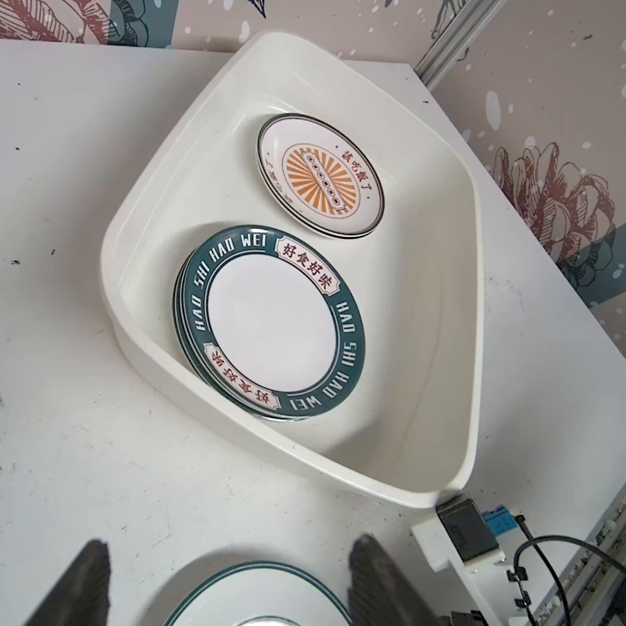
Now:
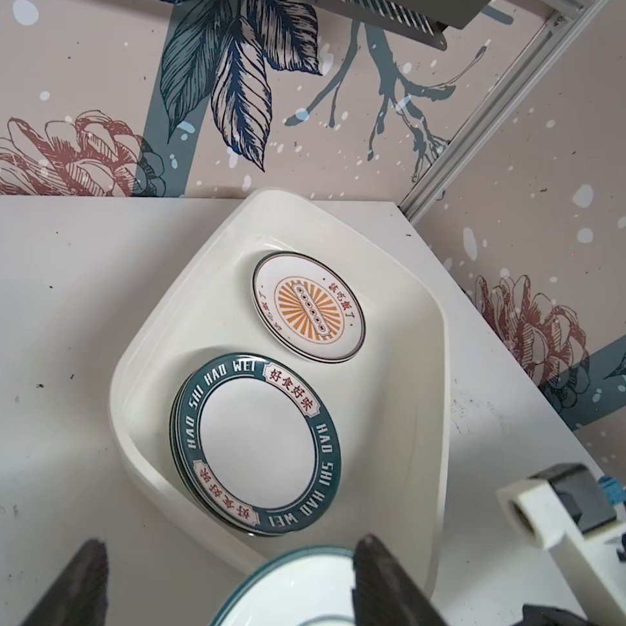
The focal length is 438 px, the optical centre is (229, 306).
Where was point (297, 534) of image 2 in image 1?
[321, 418]
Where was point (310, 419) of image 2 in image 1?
[329, 297]
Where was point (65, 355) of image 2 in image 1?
[42, 228]
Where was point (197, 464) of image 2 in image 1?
[208, 347]
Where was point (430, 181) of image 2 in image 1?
[452, 36]
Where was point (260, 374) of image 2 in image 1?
[272, 250]
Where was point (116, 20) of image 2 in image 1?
out of view
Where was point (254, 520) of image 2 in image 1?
[274, 404]
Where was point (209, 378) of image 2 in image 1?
[215, 254]
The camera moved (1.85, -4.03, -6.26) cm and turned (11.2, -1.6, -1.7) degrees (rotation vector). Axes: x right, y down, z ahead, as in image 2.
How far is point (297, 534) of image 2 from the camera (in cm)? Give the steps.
Match in image 1: (321, 418)
Lens distortion: small, but non-square pixels can throw off triangulation
Estimated depth ≈ 41.9 cm
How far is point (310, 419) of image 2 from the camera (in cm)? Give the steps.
Match in image 1: (329, 297)
Lens distortion: small, but non-square pixels can throw off triangulation
Estimated depth ≈ 49.5 cm
